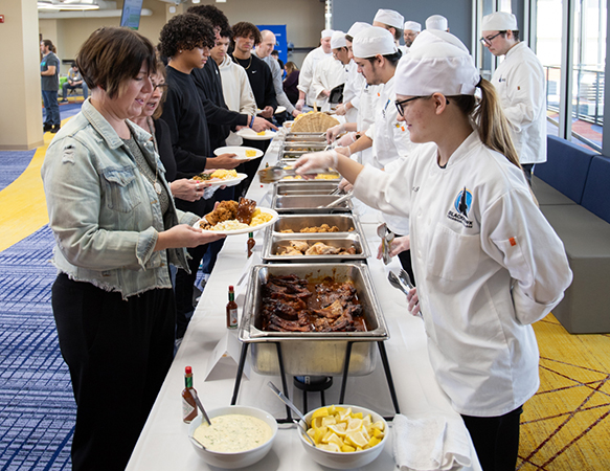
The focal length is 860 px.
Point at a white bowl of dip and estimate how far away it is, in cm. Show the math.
Pixel: (234, 438)
Opposite edges: (191, 443), (276, 429)
Size in pixels = √((276 − 191)² + (443 − 429)²) = 86 px
Physical size ≈ 19.7 cm
Distance from the camera = focal length × physical size / size in pixels = 860 × 19.7 / 86 = 197.0 cm
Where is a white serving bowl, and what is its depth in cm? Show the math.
Pixel: (240, 455)
Opposite edges: (193, 447), (276, 429)
Size in pixels = √((276 − 193)² + (447 − 429)²) = 85 px
Physical size ≈ 19.1 cm
Distance from the camera = focal length × physical size / size in pixels = 860 × 19.1 / 85 = 193.2 cm
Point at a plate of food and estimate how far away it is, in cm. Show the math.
Pixel: (236, 218)
Opposite edges: (193, 225), (276, 214)
Size in pixels = √((276 − 193)² + (225 − 214)²) = 84 px
Physical size ≈ 27.8 cm
Distance from the camera = focal length × physical size / size in pixels = 860 × 27.8 / 84 = 284.6 cm
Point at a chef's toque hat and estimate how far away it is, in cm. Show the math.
Pixel: (436, 67)
Opposite edges: (397, 70), (474, 65)
Size in pixels = √((474 − 397)² + (70 − 65)²) = 77 px
Physical size ≈ 18.8 cm
Distance from the camera = focal length × physical size / size in pixels = 860 × 18.8 / 77 = 210.0 cm
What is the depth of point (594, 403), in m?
3.361
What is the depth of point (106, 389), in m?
2.405
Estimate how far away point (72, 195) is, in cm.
217.4
